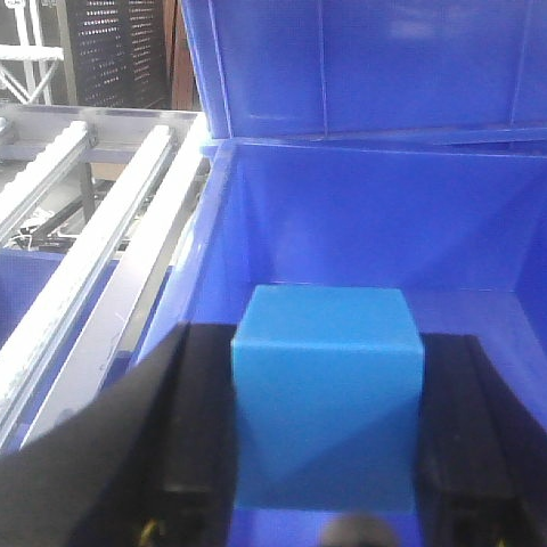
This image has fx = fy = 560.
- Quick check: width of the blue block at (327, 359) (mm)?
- 32 millimeters
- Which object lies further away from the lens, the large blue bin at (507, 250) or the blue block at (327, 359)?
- the large blue bin
